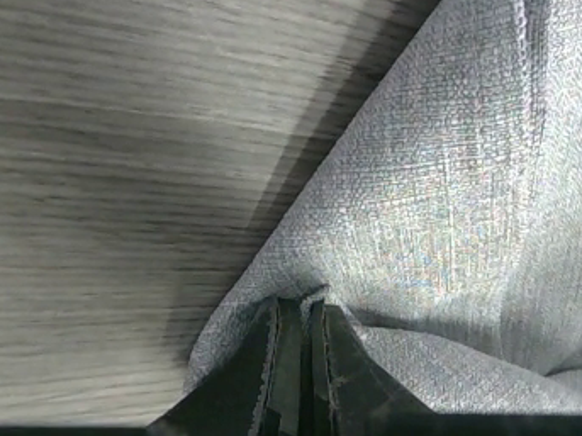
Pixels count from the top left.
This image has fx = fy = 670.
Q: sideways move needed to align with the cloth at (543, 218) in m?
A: right: 0.066
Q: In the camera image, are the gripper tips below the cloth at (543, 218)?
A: yes
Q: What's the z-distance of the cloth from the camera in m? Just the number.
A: 0.184
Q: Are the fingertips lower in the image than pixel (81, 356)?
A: no
